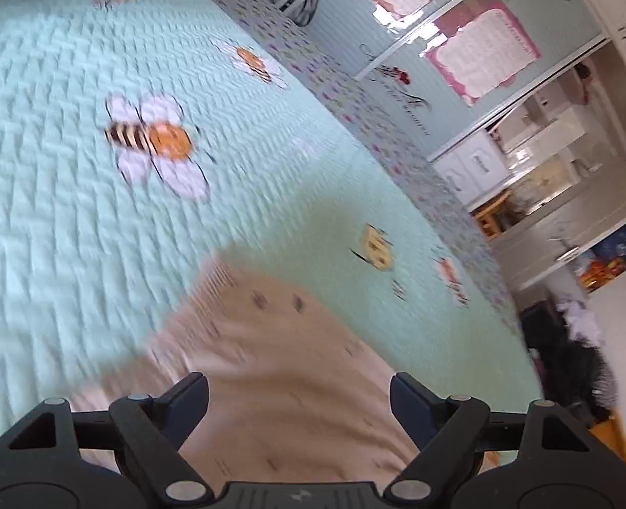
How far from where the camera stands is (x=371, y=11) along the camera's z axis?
202.7cm

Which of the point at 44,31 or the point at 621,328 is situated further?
the point at 621,328

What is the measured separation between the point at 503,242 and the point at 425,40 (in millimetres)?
1907

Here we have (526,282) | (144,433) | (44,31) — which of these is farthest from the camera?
(526,282)

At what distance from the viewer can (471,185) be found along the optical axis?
2.400 metres

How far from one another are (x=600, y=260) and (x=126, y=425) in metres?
3.127

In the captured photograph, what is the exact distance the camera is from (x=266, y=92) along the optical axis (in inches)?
23.70

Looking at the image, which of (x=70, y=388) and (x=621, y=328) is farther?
(x=621, y=328)

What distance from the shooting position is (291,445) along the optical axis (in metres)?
0.232

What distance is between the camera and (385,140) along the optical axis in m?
1.126

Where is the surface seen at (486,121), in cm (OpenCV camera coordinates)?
(110.6, -87.1, 218.1)

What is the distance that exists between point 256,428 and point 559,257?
2.849m

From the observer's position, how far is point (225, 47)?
1.979ft

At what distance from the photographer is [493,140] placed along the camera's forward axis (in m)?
2.247

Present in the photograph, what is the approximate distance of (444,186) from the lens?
153.6 cm

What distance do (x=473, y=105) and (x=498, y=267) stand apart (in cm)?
124.0

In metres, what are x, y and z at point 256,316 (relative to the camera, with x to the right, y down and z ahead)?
(-0.041, 0.044, 0.272)

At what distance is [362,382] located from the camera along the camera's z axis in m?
0.326

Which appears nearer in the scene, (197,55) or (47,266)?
(47,266)

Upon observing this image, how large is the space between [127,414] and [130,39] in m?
0.479

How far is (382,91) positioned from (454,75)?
0.473 m

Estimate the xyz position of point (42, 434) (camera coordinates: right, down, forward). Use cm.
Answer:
(-6.5, 4.1, 6.7)

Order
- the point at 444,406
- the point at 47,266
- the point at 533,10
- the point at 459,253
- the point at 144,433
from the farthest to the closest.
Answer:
the point at 533,10
the point at 459,253
the point at 47,266
the point at 444,406
the point at 144,433
